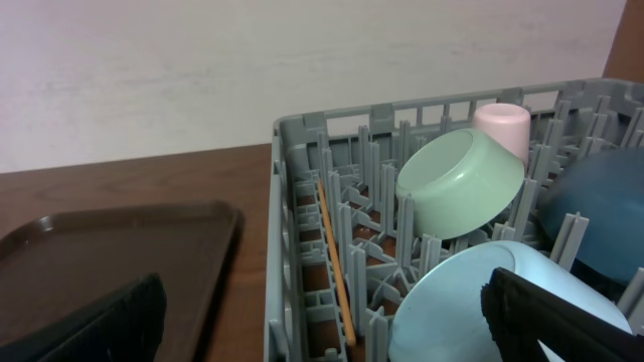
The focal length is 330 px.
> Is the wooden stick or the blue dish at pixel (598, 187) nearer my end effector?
wooden stick
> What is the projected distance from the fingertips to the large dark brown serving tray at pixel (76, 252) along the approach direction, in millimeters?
258
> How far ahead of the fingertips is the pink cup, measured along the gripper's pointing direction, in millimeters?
277
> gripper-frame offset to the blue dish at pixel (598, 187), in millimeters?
right by 213 / down by 37 / forward by 153
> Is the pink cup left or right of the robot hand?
right
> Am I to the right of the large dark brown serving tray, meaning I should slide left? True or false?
true
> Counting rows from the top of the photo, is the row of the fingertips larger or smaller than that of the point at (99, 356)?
smaller
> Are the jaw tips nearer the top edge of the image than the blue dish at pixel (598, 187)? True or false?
false
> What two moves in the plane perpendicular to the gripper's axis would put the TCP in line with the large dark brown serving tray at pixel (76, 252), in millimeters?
left by 307 / down by 182
